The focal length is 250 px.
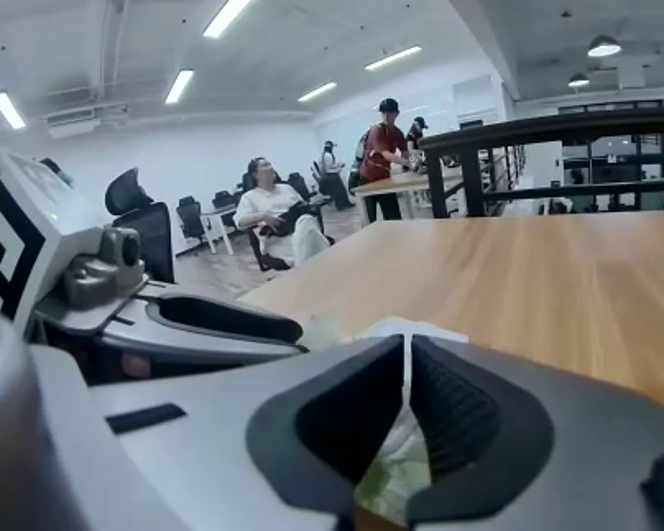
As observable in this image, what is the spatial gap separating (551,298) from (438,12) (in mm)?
5434

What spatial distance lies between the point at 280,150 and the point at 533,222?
662.5 centimetres

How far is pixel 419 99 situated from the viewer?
4.25m

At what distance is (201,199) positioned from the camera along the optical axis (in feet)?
18.03

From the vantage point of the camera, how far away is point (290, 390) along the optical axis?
68 mm

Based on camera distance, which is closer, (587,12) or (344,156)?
(587,12)

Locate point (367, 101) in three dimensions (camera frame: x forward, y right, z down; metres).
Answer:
(4.911, 0.635, -3.745)

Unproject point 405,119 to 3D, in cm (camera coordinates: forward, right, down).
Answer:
(465.0, 147.3, -319.1)

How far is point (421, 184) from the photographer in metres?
1.75

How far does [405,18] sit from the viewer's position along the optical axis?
3.02 metres

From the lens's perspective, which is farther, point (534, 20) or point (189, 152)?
point (189, 152)

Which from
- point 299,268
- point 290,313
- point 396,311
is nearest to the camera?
point 396,311

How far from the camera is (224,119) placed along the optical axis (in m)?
5.35

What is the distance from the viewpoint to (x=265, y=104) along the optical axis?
18.187 ft

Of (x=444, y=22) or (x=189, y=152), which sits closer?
(x=444, y=22)

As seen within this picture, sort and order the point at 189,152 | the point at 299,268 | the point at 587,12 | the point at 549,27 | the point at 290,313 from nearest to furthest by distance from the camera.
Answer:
the point at 290,313 < the point at 299,268 < the point at 587,12 < the point at 549,27 < the point at 189,152

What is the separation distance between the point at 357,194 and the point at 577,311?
2021 mm

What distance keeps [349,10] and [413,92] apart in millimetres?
2167

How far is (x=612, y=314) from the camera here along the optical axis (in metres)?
0.17

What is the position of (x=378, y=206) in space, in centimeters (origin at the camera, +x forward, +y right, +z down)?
(247.7, 46.7, -60.3)

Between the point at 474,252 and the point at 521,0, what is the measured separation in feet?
14.98

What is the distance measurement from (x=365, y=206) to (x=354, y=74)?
4572 mm

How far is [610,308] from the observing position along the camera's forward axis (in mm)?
177
